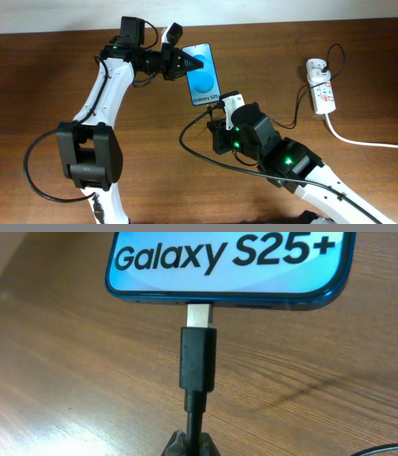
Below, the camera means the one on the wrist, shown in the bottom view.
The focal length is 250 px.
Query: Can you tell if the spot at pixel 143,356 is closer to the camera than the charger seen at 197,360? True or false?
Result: false
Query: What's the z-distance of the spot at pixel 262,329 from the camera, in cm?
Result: 35.0cm
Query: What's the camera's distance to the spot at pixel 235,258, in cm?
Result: 7.0cm
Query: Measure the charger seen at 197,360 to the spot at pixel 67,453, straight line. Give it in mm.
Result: 404mm
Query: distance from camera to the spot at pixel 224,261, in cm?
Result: 7.1cm
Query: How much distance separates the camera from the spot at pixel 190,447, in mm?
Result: 83mm
